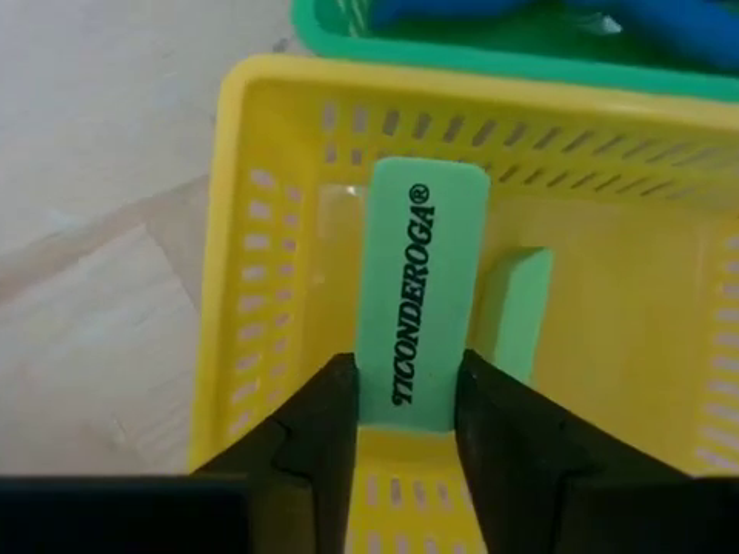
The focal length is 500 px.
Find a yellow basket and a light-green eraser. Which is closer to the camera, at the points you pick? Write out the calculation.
Yellow basket: pixel (676, 193), depth ≈ 13.9 cm
Light-green eraser: pixel (427, 199), depth ≈ 9.0 cm
Comparison: 9.0 < 13.9
Answer: light-green eraser
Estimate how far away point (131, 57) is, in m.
0.16
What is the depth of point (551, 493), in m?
0.06
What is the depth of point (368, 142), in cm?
12.6
